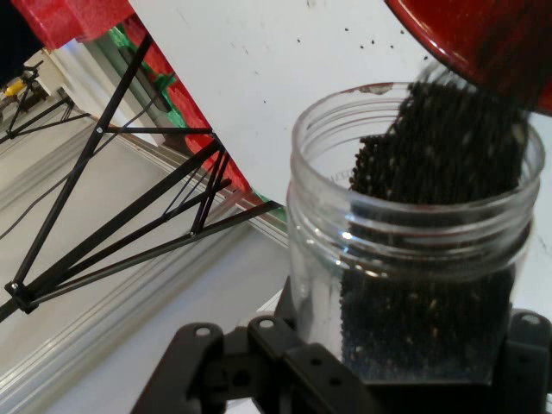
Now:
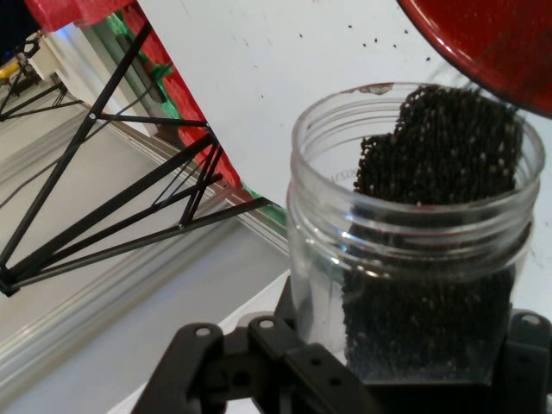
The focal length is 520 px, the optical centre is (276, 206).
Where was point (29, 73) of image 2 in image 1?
[36, 89]
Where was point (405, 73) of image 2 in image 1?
[404, 73]
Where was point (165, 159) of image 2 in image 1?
[174, 167]
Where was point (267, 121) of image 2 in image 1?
[271, 125]
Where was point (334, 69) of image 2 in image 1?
[333, 72]
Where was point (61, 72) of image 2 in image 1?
[67, 86]
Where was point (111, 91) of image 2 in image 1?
[117, 103]
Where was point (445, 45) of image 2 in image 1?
[438, 46]
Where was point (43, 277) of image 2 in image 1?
[60, 292]
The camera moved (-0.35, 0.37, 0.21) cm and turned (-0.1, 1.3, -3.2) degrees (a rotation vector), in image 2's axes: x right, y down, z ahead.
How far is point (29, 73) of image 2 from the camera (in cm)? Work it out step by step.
In image 1: (36, 89)
Lens distortion: small
Corrected for the turn = (36, 89) rotated by (0.1, -1.3, 3.2) degrees = (28, 73)
Disparity in x = 28 - 29 = -1 px, too small to triangulate
Depth ≈ 288.1 cm
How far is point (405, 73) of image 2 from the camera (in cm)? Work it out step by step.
In image 1: (404, 73)
Lens distortion: small
Corrected for the turn = (404, 73) rotated by (0.1, -1.3, 3.2) degrees = (399, 80)
Disparity in y = 80 - 73 = 7 px, too small to triangulate
Depth ≈ 33.3 cm
